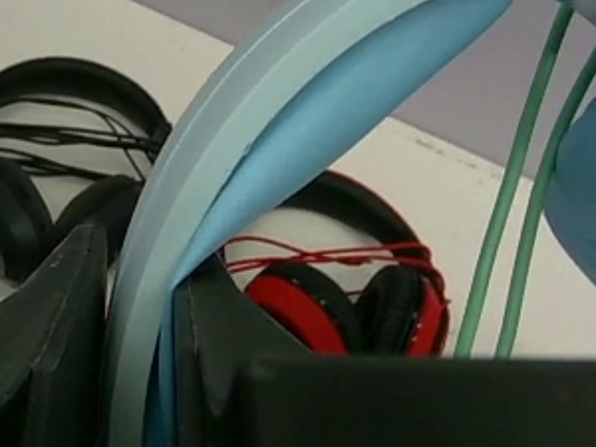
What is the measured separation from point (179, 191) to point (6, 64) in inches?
22.06

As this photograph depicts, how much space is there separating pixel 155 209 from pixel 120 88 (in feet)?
1.66

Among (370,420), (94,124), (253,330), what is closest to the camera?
(370,420)

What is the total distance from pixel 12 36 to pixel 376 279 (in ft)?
1.19

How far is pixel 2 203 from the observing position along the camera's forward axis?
1.554 ft

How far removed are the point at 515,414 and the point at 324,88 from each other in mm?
91

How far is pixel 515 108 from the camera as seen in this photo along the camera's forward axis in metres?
0.67

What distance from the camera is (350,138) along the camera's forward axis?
0.416 feet

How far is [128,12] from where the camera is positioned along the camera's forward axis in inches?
26.76

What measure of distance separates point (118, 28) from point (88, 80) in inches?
3.87

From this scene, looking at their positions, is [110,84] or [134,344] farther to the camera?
[110,84]

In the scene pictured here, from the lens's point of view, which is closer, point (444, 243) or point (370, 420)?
point (370, 420)

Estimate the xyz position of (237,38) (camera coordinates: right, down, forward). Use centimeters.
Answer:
(-5.5, -16.8, 69.6)

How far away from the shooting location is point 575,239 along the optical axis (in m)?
0.21

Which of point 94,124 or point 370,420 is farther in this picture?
point 94,124

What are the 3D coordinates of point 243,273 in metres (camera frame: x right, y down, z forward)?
(-0.038, 0.033, 0.529)

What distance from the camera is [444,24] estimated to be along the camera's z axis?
0.13m

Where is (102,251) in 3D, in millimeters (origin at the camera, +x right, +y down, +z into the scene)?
(-33, 5, 129)

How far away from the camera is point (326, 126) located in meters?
0.12

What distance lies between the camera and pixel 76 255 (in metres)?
0.12

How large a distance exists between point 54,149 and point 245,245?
15.9cm

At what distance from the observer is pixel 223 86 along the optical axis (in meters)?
0.12

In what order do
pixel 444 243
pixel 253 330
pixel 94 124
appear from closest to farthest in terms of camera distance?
pixel 253 330, pixel 94 124, pixel 444 243
